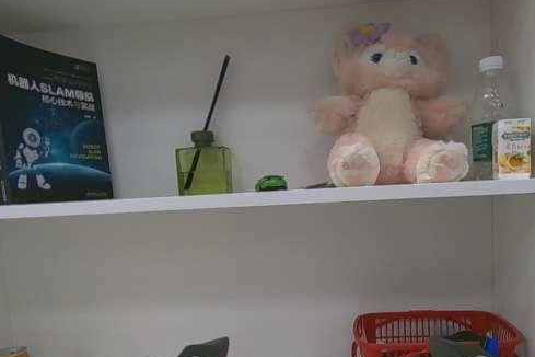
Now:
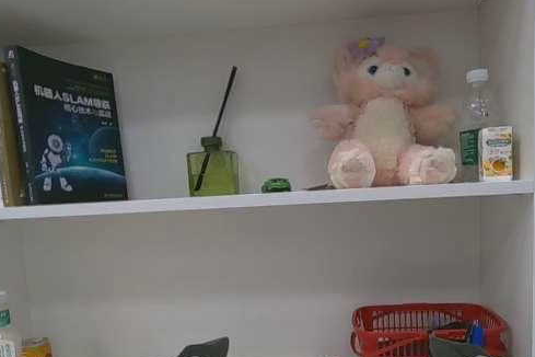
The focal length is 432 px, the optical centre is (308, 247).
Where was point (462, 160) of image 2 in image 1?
[473, 156]
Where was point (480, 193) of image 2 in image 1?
[495, 192]
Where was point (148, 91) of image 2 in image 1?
[134, 82]
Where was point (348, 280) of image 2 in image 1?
[349, 286]
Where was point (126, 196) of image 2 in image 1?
[111, 195]
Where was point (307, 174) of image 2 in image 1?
[306, 171]
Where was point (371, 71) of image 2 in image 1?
[374, 59]
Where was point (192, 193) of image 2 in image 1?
[181, 192]
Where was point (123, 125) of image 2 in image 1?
[107, 119]
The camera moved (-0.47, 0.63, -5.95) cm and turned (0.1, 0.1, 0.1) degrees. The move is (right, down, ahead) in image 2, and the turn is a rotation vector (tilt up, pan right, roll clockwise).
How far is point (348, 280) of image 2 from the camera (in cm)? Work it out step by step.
Match in image 1: (349, 286)
Lens distortion: small
Corrected for the turn = (349, 286) rotated by (-0.1, -0.1, -0.1) degrees = (348, 287)
Disparity in y = 287 - 280 = 7 px, too small to triangulate
Depth ~ 87.3 cm
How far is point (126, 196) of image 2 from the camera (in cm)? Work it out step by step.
Match in image 1: (111, 195)
Lens distortion: small
Corrected for the turn = (111, 195) rotated by (-0.1, -0.1, -0.1) degrees = (110, 196)
Disparity in x = 110 - 126 = -16 px
Pixels from centre = 110 - 308 = -198 px
Depth = (focal length * move right - pixels from centre * move ahead) / disparity = (432 * (-0.47) - (-198) * (-5.95)) / (-16) = (-203.04 - 1178.1) / (-16) = -1381.14 / (-16) = 86.3 cm
